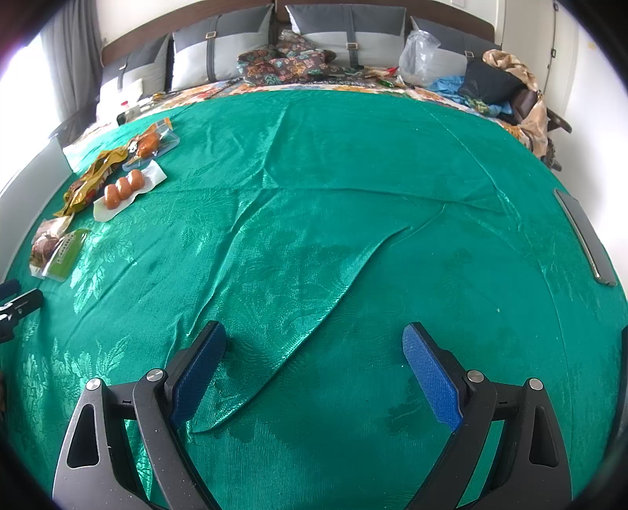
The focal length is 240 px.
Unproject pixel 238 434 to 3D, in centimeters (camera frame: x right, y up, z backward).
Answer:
(-3.3, -8.0, -8.7)

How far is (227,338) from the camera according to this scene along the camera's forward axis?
116mm

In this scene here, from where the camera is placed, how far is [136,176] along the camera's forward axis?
199mm

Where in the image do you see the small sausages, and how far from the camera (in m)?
(124, 188), 0.191 m

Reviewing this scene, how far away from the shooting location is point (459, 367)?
0.238 ft

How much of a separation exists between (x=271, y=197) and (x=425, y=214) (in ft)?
0.392

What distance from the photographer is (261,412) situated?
0.309ft

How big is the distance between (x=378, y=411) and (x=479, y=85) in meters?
1.239

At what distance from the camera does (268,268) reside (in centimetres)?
14.2

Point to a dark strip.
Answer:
[585, 239]

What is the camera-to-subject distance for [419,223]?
164 mm

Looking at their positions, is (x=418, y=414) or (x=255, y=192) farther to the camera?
(x=255, y=192)

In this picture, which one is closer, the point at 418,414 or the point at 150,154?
the point at 418,414

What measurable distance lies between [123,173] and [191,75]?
110.7 centimetres

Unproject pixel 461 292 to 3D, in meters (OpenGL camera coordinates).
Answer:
(0.093, -0.020, -0.128)

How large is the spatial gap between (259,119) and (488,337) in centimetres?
35.3

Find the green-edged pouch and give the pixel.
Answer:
(65, 253)

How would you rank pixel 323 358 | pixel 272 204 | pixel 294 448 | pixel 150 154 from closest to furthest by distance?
pixel 294 448
pixel 323 358
pixel 272 204
pixel 150 154

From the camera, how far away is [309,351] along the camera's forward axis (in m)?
0.112

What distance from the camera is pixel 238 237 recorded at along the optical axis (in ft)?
0.517
